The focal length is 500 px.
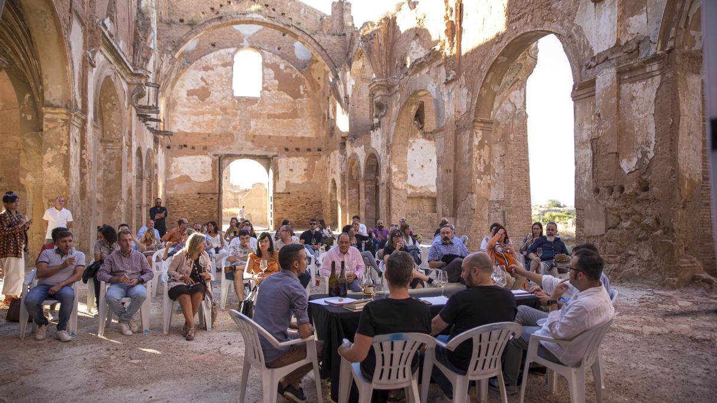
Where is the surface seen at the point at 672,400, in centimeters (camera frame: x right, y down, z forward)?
(230, 146, 366)

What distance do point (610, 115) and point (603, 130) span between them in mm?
275

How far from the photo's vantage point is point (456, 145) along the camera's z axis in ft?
41.7

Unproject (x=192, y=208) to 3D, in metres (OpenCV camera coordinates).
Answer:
(-8.13, 0.35, 24.45)

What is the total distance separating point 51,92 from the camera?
915cm

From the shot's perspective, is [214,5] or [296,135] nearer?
[214,5]

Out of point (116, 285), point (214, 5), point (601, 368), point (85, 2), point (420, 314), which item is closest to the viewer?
point (420, 314)

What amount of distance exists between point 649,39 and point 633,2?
0.72 metres

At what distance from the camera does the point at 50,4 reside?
832cm

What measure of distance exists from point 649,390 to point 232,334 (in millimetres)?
4017

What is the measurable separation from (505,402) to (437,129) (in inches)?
429

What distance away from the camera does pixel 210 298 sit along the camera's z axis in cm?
572

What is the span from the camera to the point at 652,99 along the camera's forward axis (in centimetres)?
756

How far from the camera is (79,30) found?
980cm

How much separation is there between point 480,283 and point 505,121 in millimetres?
13170

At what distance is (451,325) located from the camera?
325 cm

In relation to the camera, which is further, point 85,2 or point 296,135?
point 296,135

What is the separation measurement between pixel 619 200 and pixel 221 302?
638cm

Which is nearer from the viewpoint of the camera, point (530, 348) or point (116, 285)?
point (530, 348)

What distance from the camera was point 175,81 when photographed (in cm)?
2381

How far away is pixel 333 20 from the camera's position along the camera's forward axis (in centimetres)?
2264

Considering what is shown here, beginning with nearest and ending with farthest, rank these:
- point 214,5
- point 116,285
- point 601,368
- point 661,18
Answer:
point 601,368, point 116,285, point 661,18, point 214,5

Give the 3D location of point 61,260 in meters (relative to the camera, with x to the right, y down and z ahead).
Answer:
(-3.12, 0.62, 5.27)
